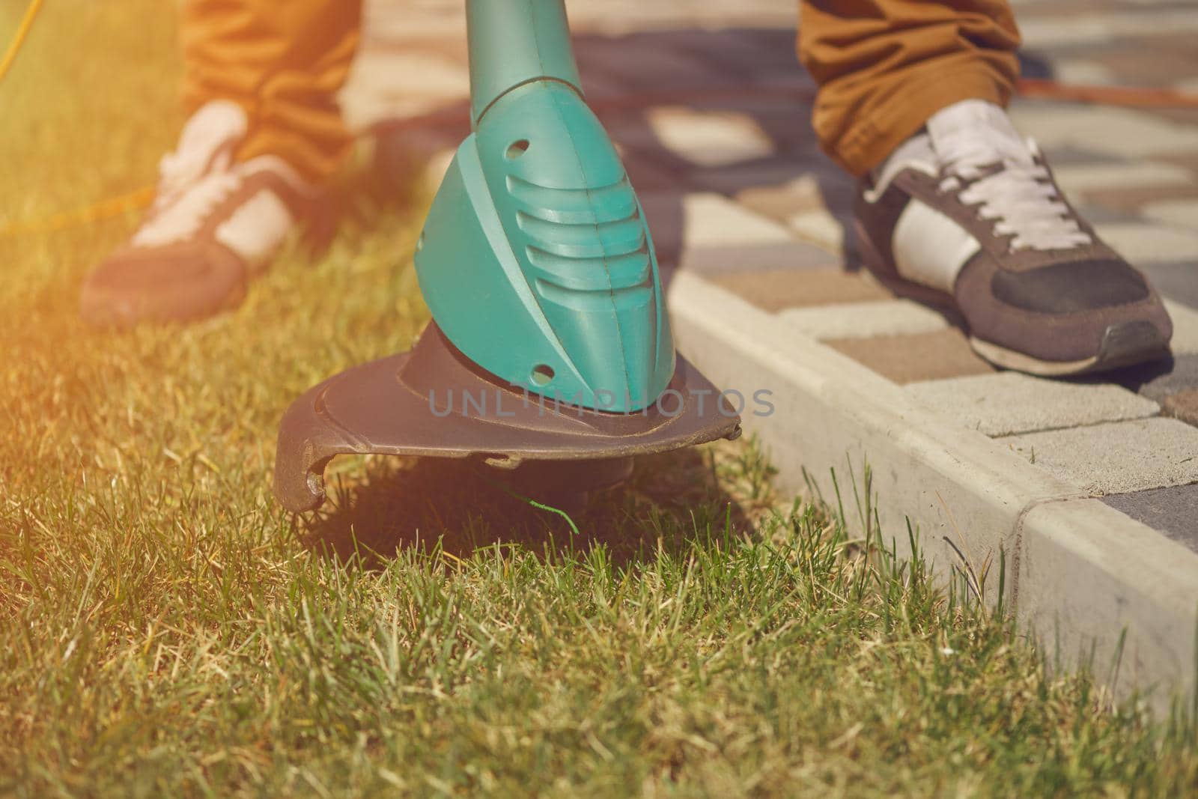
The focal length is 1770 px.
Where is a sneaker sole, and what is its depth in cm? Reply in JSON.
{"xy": [1108, 356], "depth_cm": 105.1}
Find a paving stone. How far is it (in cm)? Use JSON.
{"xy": [1029, 403], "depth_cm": 105.1}
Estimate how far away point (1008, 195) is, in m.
1.14
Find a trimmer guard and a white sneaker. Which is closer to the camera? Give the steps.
Trimmer guard: pixel (479, 423), depth ≈ 94.5 cm
White sneaker: pixel (201, 228), depth ≈ 134.9 cm
Comparison: 94.5 < 134.9
Closer to the camera: trimmer guard
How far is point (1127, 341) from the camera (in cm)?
104.9
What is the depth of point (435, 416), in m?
0.96
